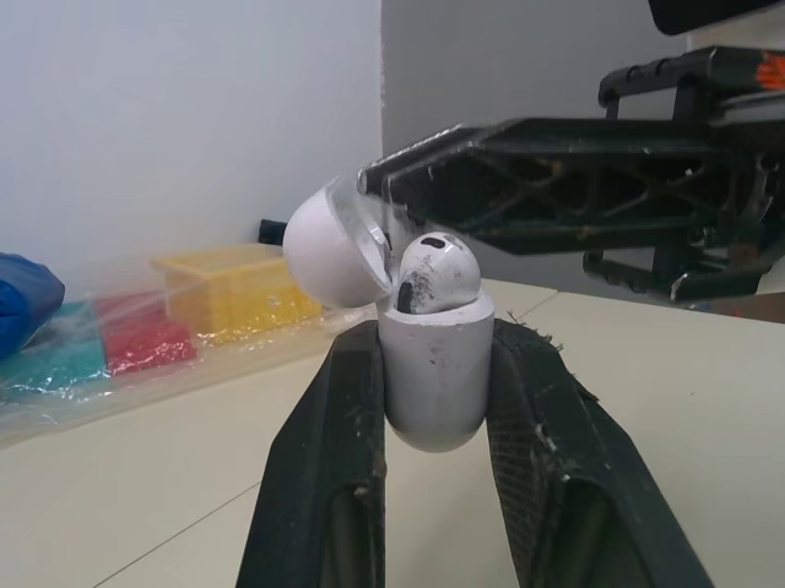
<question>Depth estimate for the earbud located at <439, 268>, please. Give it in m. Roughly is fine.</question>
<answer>The estimated depth of the earbud located at <439, 268> from the camera is 0.08 metres.</answer>
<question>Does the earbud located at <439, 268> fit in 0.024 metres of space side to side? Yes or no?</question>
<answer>Yes.</answer>
